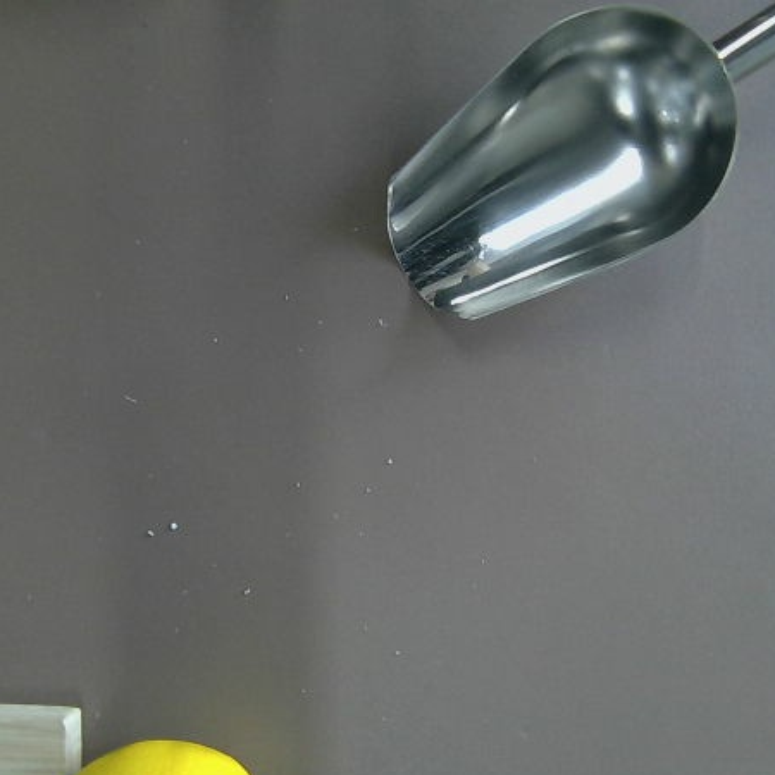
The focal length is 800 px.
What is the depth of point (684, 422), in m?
0.36
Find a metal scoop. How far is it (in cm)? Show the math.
Location: (567, 162)
Edge pixels: (538, 38), (699, 213)
Apparent span = √((699 - 538)² + (213 - 38)²) = 238 px
True span ≈ 9.5 cm
Depth = focal length × true span / apparent span = 800 × 9.5 / 238 = 31.9 cm
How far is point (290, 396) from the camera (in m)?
0.36
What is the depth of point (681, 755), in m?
0.36
